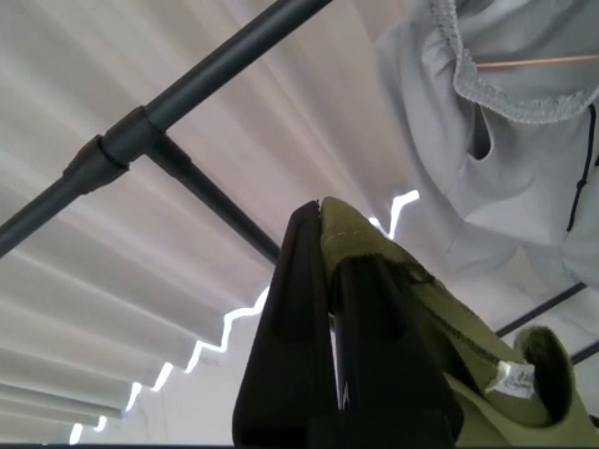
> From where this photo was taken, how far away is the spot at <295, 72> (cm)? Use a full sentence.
The z-distance from the camera to the spot at <295, 72> is 93.1cm.
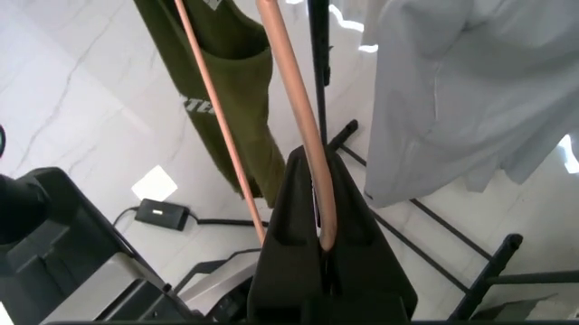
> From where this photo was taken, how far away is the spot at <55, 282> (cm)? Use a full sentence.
The z-distance from the camera to the spot at <55, 282> is 37.9cm.
